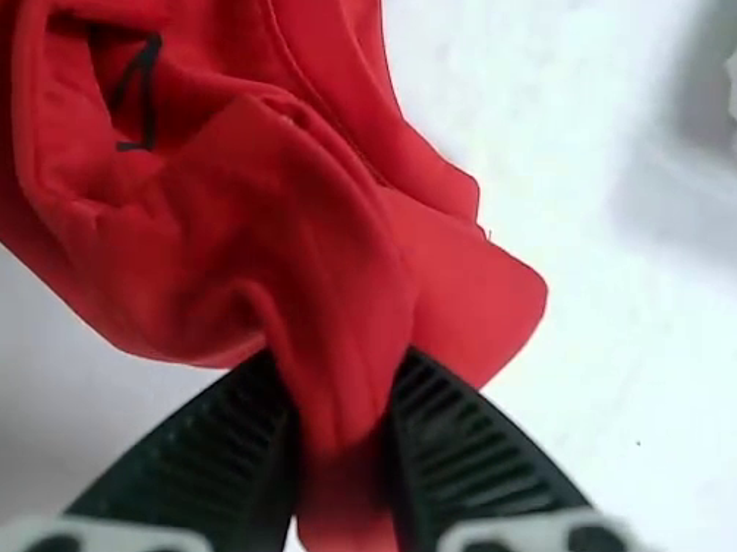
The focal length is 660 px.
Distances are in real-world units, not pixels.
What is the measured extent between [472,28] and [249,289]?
4.56 inches

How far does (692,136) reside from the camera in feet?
0.664

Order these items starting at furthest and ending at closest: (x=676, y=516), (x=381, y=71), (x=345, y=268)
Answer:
(x=676, y=516) > (x=381, y=71) > (x=345, y=268)

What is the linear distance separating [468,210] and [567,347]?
0.179 feet

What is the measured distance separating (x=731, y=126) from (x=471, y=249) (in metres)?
0.102

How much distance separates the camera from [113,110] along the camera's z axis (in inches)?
6.38

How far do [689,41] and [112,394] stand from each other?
0.655 ft

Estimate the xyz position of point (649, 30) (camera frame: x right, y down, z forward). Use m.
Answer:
(0.086, -0.075, 0.197)

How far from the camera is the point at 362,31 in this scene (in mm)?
176

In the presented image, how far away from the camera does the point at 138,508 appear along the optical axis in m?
0.084

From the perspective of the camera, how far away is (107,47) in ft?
0.529

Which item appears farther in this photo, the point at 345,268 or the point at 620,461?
the point at 620,461

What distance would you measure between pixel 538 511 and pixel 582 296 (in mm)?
128

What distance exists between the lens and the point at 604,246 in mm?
202

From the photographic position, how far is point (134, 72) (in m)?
0.162

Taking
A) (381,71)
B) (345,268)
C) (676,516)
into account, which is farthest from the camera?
(676,516)

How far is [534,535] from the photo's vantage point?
0.076 m

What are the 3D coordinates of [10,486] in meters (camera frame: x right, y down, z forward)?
(-0.097, 0.057, 0.185)

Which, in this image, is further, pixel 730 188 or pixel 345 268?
pixel 730 188

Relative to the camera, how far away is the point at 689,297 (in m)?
0.207

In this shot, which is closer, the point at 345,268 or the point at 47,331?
the point at 345,268

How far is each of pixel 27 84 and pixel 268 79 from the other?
0.179 feet

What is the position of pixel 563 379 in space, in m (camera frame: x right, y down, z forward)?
(0.060, 0.032, 0.204)
